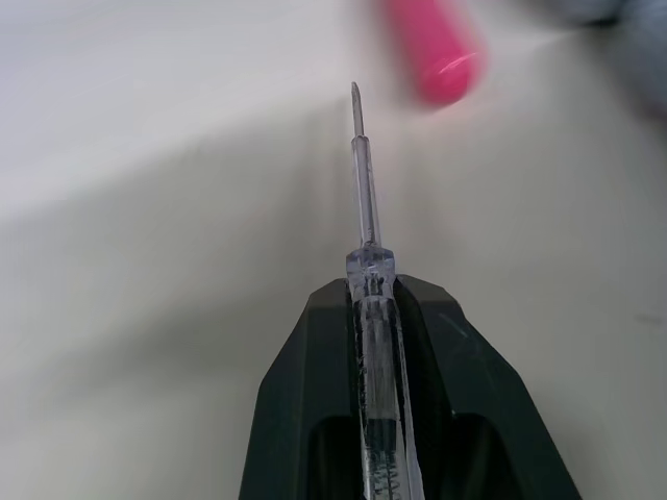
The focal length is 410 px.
Q1. what's the real distance the spot at pixel (x=491, y=372) to the spot at pixel (x=327, y=188)
A: 0.05m
B: 0.08m
A1. B: 0.08m

Q2. dist the spot at pixel (x=306, y=333) to the spot at pixel (x=396, y=458)?
A: 0.03m
B: 0.06m
A2. A: 0.03m

Q3. Depth of the spot at pixel (x=396, y=458) from the viewer?
A: 0.14m
B: 0.07m
C: 0.26m
A3. B: 0.07m

Q4. Camera distance of the spot at pixel (x=356, y=308)?
A: 0.09m
B: 0.17m
A4. A: 0.09m

Q5. How far does the camera sit from the spot at pixel (x=306, y=333)?
A: 0.15m
B: 0.04m
C: 0.07m
A5. C: 0.07m

Q6. Please report the distance between the lens and the spot at pixel (x=437, y=301).
A: 0.04m
B: 0.14m
C: 0.24m
D: 0.08m
A6. D: 0.08m

